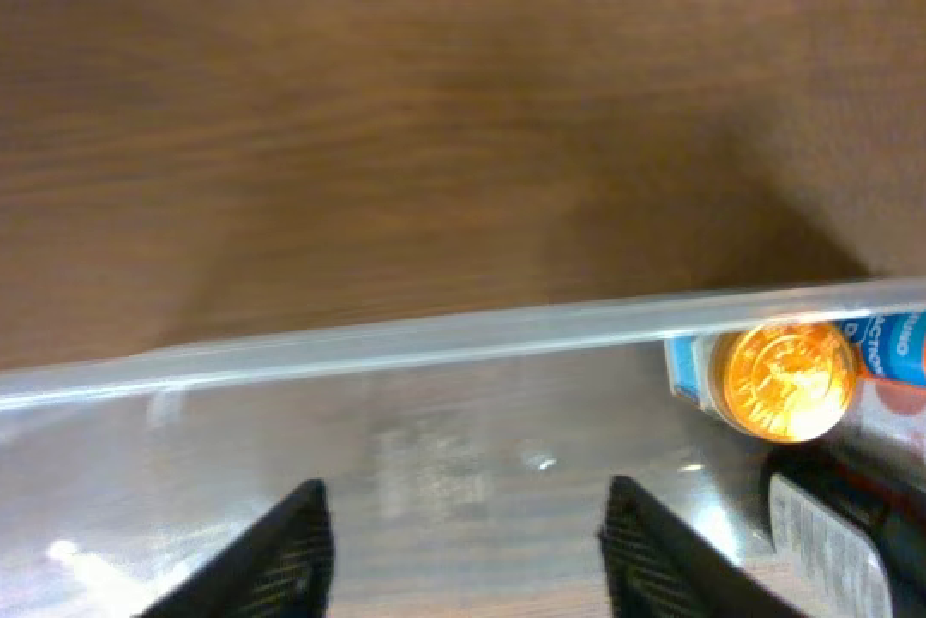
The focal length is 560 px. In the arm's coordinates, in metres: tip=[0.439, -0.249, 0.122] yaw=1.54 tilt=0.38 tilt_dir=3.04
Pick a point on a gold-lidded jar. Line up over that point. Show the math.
Gold-lidded jar: pixel (782, 366)
Going straight down, the gripper lands at: (462, 372)
Gap right in the image ≈ 0.097 m
Gap up in the image ≈ 0.012 m
Image right, in the arm's axes = (cos(yaw), sin(yaw)) = (cos(1.54), sin(1.54)) = (0.031, 1.000)
Image up, in the arm's axes = (-sin(yaw), cos(yaw)) = (-1.000, 0.031)
Move = gap right × image right + gap up × image up = 0.097 × (0.031, 1.000) + 0.012 × (-1.000, 0.031) = (-0.009, 0.097) m
New position = tip + move = (0.439, -0.249) + (-0.009, 0.097) = (0.430, -0.152) m
Distance to move = √((-0.009)² + 0.097²) = 0.097 m
Already lined up (within 0.02 m)? 0.097 ≥ 0.02, so no
